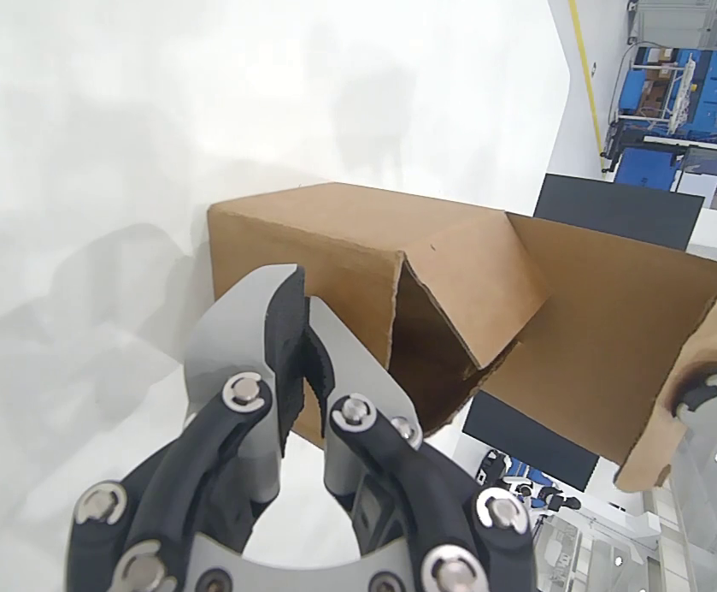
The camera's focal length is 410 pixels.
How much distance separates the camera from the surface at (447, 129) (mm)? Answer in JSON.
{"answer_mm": 294}
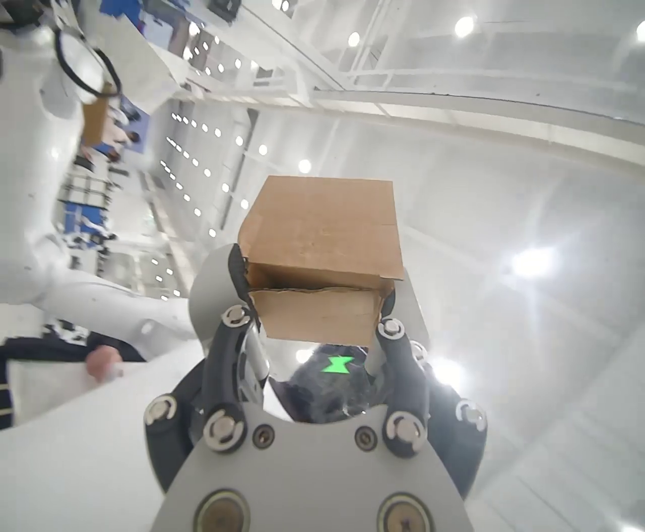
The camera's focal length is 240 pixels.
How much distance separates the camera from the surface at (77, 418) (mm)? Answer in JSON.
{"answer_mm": 250}
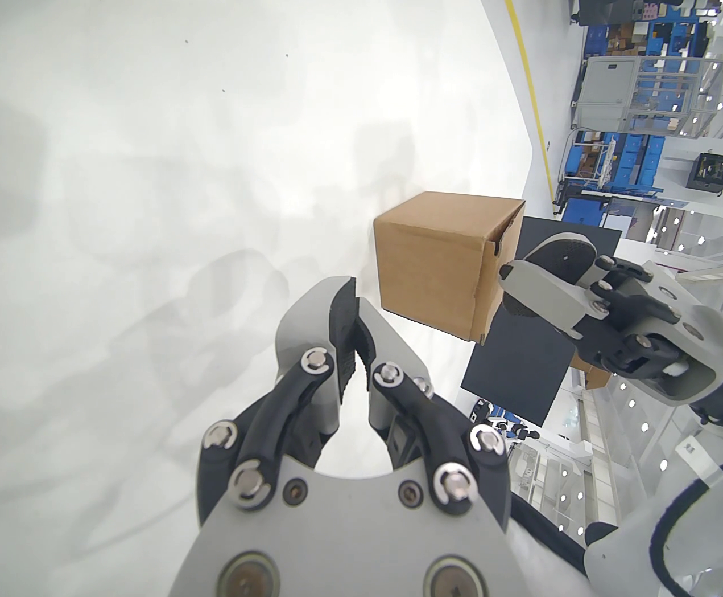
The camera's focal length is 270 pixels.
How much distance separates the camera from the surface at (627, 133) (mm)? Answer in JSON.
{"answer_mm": 4699}
